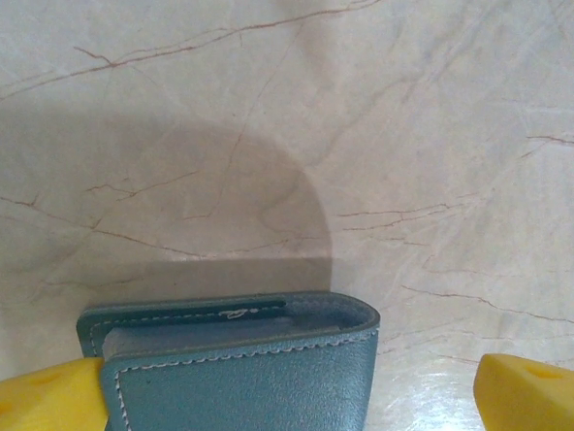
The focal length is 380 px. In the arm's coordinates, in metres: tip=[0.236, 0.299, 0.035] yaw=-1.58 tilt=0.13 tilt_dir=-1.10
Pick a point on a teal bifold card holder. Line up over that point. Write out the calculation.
Teal bifold card holder: pixel (248, 379)
Where the gripper would land: (292, 376)
Error right in the image ≈ -0.011 m
Error up in the image ≈ 0.001 m
Image right, in the arm's axes = (cos(yaw), sin(yaw)) = (cos(-1.58), sin(-1.58)) = (-0.009, -1.000)
Image up, in the arm's axes = (-sin(yaw), cos(yaw)) = (1.000, -0.009)
Move = error right × image right + error up × image up = -0.011 × (-0.009, -1.000) + 0.001 × (1.000, -0.009) = (0.001, 0.011) m
Goal = tip + move = (0.236, 0.299) + (0.001, 0.011) = (0.237, 0.310) m
Length of the move = √(0.001² + 0.011²) = 0.011 m
Lined up already (within 0.02 m)? 0.011 < 0.02, so yes
